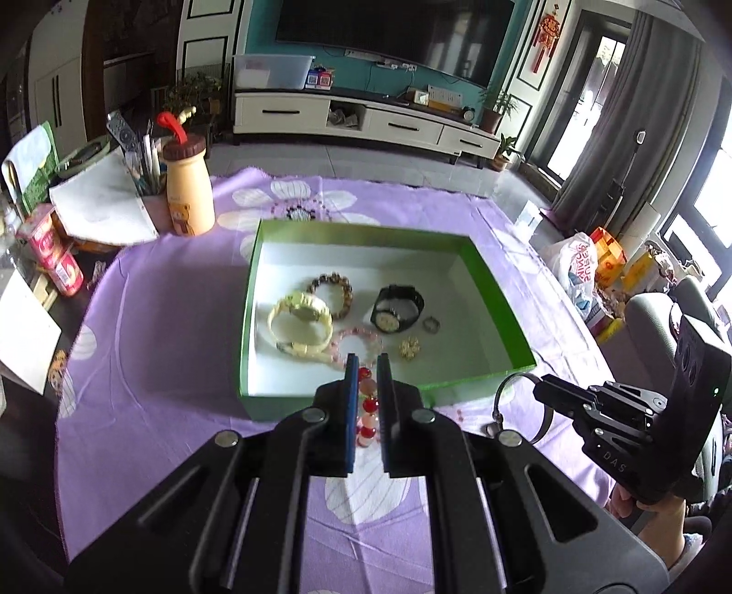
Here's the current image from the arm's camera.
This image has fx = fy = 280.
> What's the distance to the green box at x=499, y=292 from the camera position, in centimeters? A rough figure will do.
That's 31cm.
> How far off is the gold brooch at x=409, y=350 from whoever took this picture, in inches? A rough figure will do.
12in from the camera.
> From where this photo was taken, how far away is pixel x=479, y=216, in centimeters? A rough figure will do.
Close to 58cm.
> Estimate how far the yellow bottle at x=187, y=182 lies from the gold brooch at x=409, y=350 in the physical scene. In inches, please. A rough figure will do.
It comes to 14in.
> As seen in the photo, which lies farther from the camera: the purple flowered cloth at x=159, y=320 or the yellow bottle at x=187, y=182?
The yellow bottle, I'd say.
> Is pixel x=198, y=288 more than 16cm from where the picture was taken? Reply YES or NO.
YES
